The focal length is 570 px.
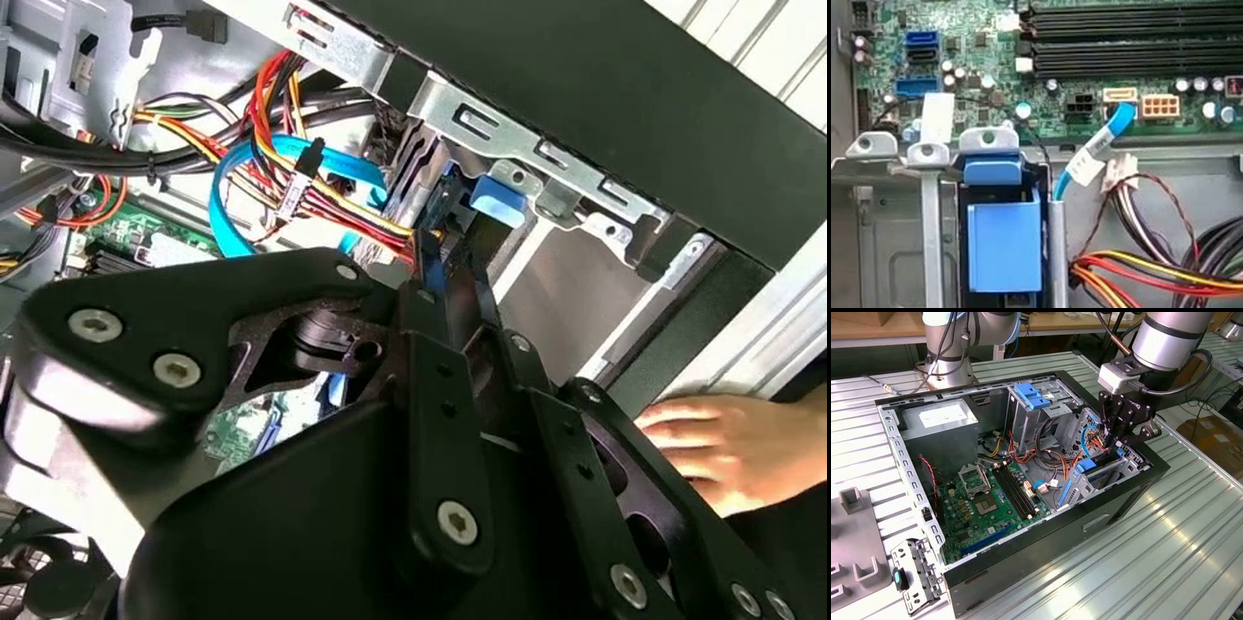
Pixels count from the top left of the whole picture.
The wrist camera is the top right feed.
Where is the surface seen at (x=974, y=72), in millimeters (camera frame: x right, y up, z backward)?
(-33, 42, -307)

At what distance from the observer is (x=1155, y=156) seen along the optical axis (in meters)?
0.318

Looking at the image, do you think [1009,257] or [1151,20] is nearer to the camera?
[1009,257]

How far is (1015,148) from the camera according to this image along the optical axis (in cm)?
16.4

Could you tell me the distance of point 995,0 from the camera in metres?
0.312

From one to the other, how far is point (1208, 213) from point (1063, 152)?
86 mm

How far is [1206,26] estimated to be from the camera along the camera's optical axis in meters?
0.308

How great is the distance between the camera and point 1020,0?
0.312 m

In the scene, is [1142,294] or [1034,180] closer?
[1034,180]

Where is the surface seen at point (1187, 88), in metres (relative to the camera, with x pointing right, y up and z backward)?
(0.077, 0.032, -0.306)

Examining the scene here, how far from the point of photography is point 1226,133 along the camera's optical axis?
1.030 feet

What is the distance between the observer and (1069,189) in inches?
12.43

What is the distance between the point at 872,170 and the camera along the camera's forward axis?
18.9cm

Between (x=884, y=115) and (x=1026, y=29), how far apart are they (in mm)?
86

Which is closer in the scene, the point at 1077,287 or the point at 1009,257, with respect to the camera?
the point at 1009,257

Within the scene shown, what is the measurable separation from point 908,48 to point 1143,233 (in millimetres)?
154

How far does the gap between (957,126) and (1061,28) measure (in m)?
0.074

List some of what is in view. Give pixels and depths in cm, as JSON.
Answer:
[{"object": "disk", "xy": [1003, 243], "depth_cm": 16.4}, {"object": "metal drive cage", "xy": [931, 290], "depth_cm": 16.5}]
